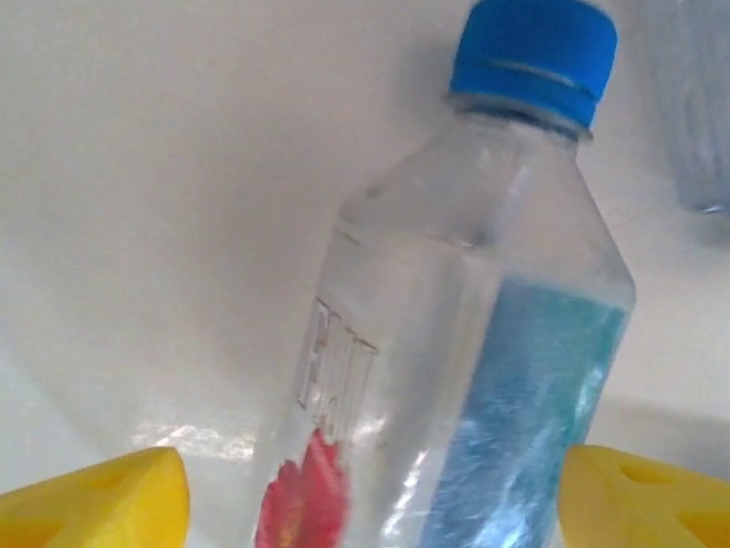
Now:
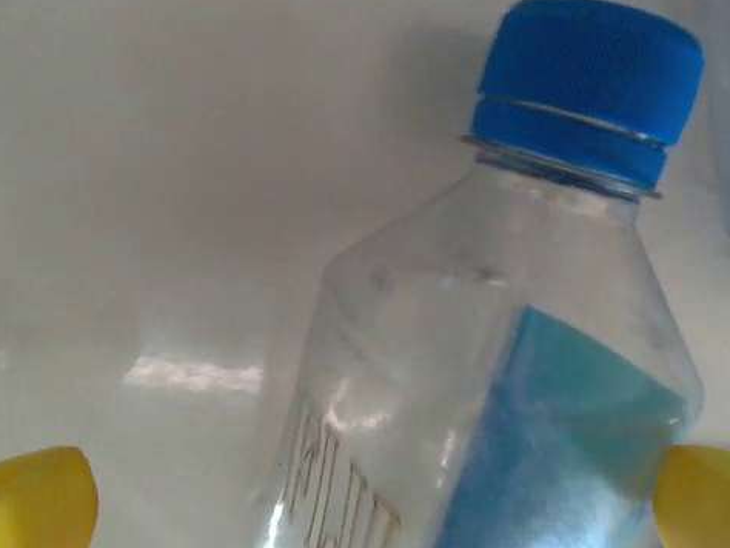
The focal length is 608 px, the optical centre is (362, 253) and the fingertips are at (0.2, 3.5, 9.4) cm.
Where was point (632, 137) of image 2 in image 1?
[568, 85]
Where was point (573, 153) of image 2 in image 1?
[526, 94]
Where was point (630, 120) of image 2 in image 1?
[567, 72]
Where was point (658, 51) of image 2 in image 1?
[580, 18]
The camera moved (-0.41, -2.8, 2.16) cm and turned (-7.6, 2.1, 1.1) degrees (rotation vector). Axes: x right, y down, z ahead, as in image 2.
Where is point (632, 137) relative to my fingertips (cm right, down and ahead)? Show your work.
In image 1: (568, 85)
Lens distortion: small
Corrected for the turn = (568, 85) rotated by (7.6, -2.1, -1.1) degrees = (548, -7)
Shift in y = -7 - 137 = -144 px
Pixels from centre = -7 - 253 = -260 px
Depth = (focal length * move down - pixels from centre * move ahead) / shift = (608 * (-2.8) - (-260) * 2.16) / (-144) = (-1702.4 - (-561.6)) / (-144) = -1140.8 / (-144) = 7.9 cm
Right of the camera = (x - centre x) * depth / focal length = (632 - 362) * 7.9 / 608 = 3.5 cm
Down from the camera = (y - centre y) * depth / focal length = (137 - 253) * 7.9 / 608 = -1.5 cm
Offset = (right, down, depth) - fingertips = (3.5, -1.5, 7.9) - (0.2, 3.5, 9.4) = (3.3, -5.0, -1.5) cm
Is that point where the fingertips would close? no
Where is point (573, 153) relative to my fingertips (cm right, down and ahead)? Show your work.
In image 1: (526, 94)
Lens distortion: small
Corrected for the turn = (526, 94) rotated by (7.6, -2.1, -1.1) degrees = (505, 3)
Shift in y = 3 - 153 = -150 px
Pixels from centre = 3 - 253 = -250 px
Depth = (focal length * move down - pixels from centre * move ahead) / shift = (608 * (-2.8) - (-250) * 2.16) / (-150) = (-1702.4 - (-540)) / (-150) = -1162.4 / (-150) = 7.7 cm
Right of the camera = (x - centre x) * depth / focal length = (573 - 362) * 7.7 / 608 = 2.7 cm
Down from the camera = (y - centre y) * depth / focal length = (153 - 253) * 7.7 / 608 = -1.3 cm
Offset = (right, down, depth) - fingertips = (2.7, -1.3, 7.7) - (0.2, 3.5, 9.4) = (2.5, -4.8, -1.7) cm
Is that point where the fingertips would close? no
